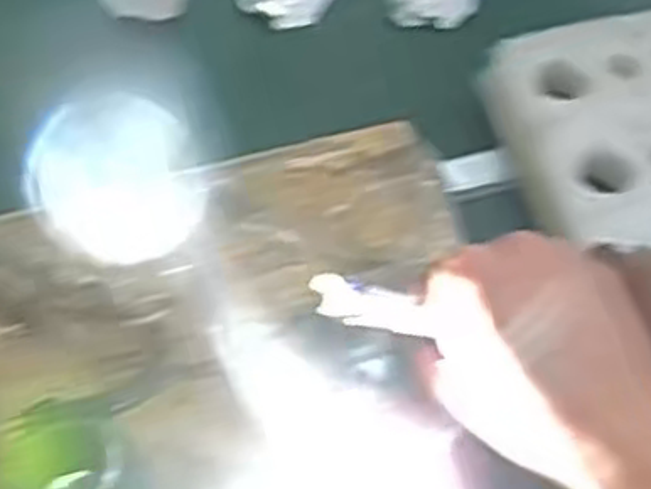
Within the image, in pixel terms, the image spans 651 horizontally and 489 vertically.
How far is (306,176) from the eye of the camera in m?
0.577

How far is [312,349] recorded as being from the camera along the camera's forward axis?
0.526m

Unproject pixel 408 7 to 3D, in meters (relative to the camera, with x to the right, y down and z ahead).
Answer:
(0.049, -0.142, 0.679)

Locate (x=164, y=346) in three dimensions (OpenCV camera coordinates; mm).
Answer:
(-76, 48, 512)

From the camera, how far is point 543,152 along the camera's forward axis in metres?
0.584

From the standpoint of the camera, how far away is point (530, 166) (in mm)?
590

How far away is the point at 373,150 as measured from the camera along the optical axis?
583 mm

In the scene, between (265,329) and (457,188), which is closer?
(265,329)

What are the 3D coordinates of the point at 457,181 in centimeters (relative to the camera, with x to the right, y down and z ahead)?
(7.3, -3.5, 62.6)

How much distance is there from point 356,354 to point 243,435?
67 mm

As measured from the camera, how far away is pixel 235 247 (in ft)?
1.792

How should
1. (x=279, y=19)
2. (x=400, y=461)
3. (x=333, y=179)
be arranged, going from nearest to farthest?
(x=400, y=461) → (x=333, y=179) → (x=279, y=19)

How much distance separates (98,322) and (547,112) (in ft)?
0.841

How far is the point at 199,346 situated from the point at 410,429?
106 mm

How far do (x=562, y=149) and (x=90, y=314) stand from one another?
0.832 ft

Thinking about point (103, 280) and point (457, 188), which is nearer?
point (103, 280)

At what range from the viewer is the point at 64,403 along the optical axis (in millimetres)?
494

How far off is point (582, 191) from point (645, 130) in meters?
0.047

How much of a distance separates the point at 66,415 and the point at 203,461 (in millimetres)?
66

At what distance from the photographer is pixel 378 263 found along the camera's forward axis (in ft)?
1.839

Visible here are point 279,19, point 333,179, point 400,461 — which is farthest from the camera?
point 279,19

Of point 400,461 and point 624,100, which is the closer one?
point 400,461

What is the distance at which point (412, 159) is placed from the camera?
583mm
